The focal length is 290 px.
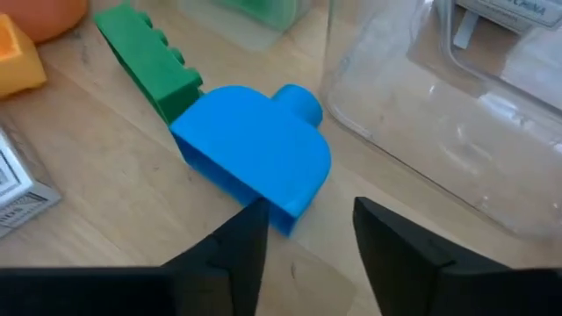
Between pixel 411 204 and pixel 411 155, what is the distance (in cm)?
2.8

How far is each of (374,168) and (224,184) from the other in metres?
0.077

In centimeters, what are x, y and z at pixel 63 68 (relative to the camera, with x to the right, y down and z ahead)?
(-12.6, -5.2, 16.1)

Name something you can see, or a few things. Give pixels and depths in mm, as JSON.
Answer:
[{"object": "green block", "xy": [150, 61], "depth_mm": 130}, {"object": "rounded blue block", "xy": [255, 158], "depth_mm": 110}]

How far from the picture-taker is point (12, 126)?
14.2cm

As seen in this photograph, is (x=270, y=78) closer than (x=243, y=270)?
No

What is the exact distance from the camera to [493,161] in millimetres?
155

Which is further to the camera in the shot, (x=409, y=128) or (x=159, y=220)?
(x=409, y=128)

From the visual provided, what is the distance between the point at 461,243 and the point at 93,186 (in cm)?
17.7

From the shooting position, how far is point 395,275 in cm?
7.3

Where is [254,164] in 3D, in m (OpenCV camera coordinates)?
(-0.011, 0.002, 0.109)

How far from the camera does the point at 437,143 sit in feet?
0.517

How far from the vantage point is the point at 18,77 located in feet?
0.459

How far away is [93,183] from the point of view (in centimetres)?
13.3

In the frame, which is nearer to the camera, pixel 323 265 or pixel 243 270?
pixel 243 270

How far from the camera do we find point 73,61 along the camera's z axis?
0.539 feet

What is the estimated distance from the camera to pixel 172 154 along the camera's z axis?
143 mm
